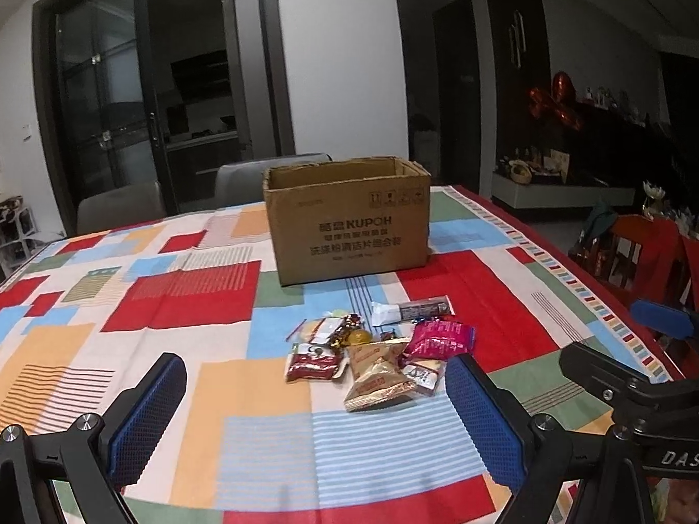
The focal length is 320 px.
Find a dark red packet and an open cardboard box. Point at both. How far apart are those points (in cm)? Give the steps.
Dark red packet: pixel (312, 362), depth ≈ 31.6 cm
Open cardboard box: pixel (348, 222), depth ≈ 43.4 cm
Gap in the image plane ≈ 16.6 cm
Depth gap = 43.4 - 31.6 = 11.8 cm
Distance = sqrt(gap in the image plane^2 + depth gap^2) = sqrt(16.6^2 + 11.8^2) = 20.4 cm
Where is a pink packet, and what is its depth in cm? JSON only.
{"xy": [441, 340], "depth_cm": 30.6}
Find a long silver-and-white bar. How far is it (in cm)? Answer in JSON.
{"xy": [410, 312], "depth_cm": 37.6}
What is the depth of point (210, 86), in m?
3.165
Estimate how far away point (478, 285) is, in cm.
42.7
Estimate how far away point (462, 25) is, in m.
2.174
